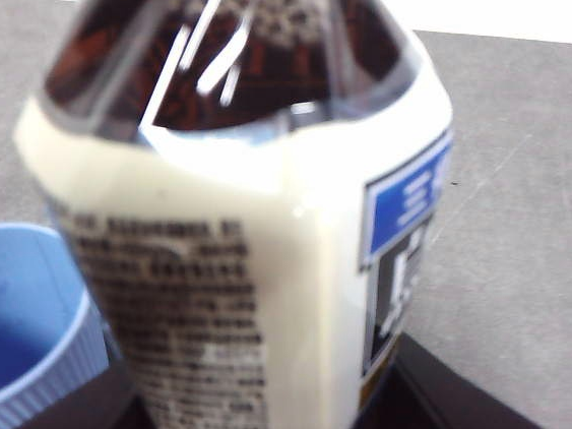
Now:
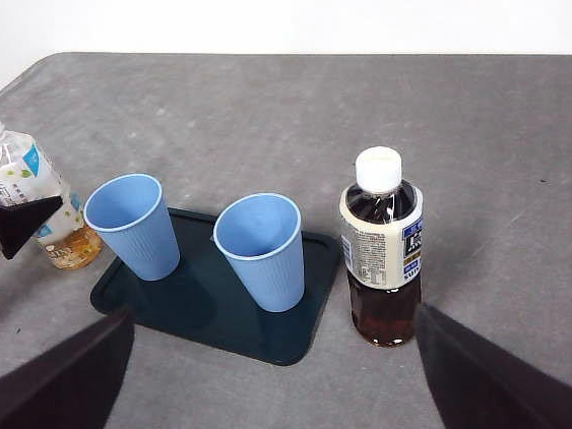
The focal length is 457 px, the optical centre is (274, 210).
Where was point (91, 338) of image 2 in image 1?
on the gripper
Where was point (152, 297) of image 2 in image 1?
out of view
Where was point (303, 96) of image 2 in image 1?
hidden
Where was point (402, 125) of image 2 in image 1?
hidden
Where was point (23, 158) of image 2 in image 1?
out of view
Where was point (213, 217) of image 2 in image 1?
out of view
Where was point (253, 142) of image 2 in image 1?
hidden
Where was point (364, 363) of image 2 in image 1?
out of view
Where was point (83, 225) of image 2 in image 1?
out of view
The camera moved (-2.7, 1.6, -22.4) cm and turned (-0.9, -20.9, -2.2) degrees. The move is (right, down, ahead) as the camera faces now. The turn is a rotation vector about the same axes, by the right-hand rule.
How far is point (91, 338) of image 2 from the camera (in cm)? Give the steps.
In image 1: it moves with the camera, so can't triangulate
Estimated depth ≈ 10.1 cm
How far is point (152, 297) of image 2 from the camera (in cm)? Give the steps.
In image 1: out of view, so can't triangulate
Estimated depth ≈ 51.3 cm
